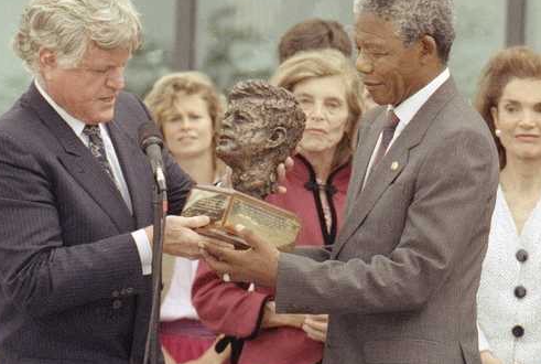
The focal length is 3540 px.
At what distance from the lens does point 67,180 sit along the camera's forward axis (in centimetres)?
932

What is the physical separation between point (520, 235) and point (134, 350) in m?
3.10

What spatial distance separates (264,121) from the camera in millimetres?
9908

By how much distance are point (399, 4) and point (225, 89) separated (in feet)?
37.6

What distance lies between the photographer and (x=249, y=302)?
11609 mm

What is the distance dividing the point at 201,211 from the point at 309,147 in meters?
2.83

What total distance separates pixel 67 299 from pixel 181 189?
125 cm

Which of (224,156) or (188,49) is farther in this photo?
(188,49)

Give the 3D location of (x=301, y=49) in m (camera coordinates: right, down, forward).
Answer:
(0.12, -0.52, 13.99)

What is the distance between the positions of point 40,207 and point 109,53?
1.57 feet

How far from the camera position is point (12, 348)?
934cm

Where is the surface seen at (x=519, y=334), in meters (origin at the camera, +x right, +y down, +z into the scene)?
(0.85, 0.52, 12.08)

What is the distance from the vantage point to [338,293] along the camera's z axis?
9.11 m

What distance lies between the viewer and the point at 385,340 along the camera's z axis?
9300mm

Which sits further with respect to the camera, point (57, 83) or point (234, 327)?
point (234, 327)

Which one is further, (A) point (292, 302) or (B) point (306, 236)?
(B) point (306, 236)

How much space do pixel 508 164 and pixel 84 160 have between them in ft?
11.4

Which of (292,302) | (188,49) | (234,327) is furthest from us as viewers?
(188,49)

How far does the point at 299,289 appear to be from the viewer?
919 cm

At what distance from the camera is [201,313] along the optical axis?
11837 mm

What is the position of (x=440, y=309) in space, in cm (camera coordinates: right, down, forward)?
(45, 33, 929)

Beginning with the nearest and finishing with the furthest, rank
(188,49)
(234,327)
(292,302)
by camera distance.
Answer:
(292,302)
(234,327)
(188,49)

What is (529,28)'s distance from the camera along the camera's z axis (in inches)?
787
